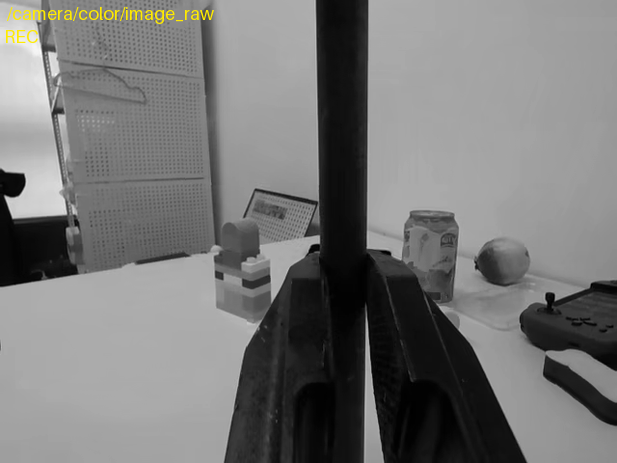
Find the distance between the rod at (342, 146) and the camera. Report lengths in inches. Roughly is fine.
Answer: 3
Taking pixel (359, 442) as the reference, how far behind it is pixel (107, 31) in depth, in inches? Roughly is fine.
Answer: 43
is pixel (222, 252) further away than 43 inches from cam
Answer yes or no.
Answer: No.
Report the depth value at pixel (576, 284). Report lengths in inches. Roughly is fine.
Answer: 21
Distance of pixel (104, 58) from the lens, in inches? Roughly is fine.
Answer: 48
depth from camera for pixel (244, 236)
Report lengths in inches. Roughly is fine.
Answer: 17
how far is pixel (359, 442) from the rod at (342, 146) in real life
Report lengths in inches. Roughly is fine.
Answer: 3
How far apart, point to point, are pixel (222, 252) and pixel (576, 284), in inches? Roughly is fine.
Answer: 20
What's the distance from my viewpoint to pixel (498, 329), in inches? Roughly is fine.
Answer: 16
